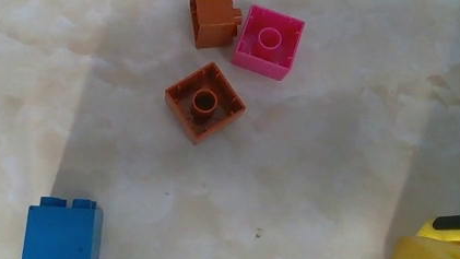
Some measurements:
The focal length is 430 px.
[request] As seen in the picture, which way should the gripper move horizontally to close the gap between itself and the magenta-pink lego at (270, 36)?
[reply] right
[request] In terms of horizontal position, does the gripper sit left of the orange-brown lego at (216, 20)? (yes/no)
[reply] yes
